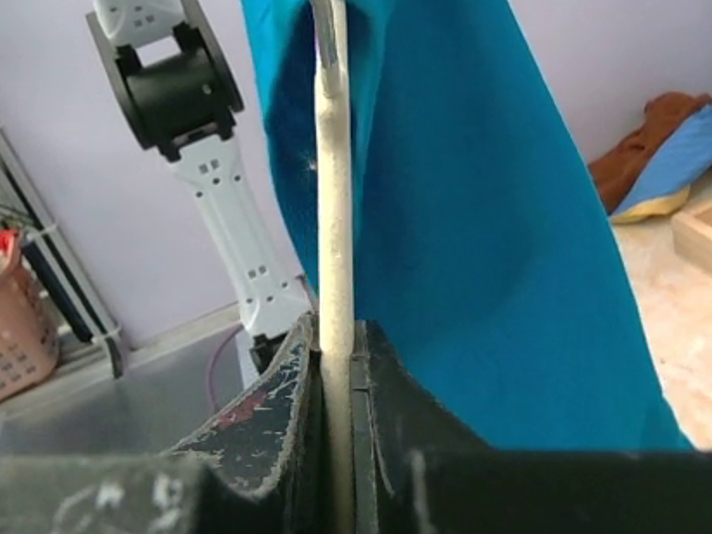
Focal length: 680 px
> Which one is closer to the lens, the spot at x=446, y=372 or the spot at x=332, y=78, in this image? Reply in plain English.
The spot at x=332, y=78 is nearer.
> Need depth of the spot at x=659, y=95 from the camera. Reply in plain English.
That's 99.9 centimetres.
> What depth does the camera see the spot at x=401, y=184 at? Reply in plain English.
That's 17.7 centimetres.
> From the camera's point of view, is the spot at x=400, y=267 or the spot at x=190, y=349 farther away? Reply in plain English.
I'd go with the spot at x=190, y=349.
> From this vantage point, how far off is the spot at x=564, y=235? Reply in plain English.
It's 20.3 centimetres away.
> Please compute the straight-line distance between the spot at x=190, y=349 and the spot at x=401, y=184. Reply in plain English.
Approximately 81.6 centimetres.
